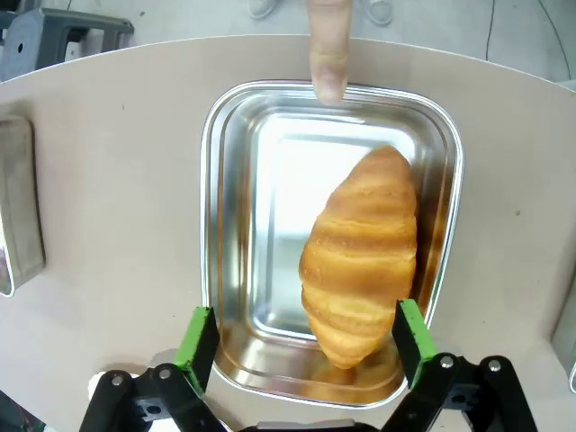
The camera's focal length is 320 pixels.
the container at (211, 224) z-depth: 172 millimetres
straight-line distance the container at (211, 224) to the bread at (362, 256): 83 millimetres
the bread at (362, 256) - width: 65 millimetres
the bread at (362, 256) distance to camera: 170 millimetres
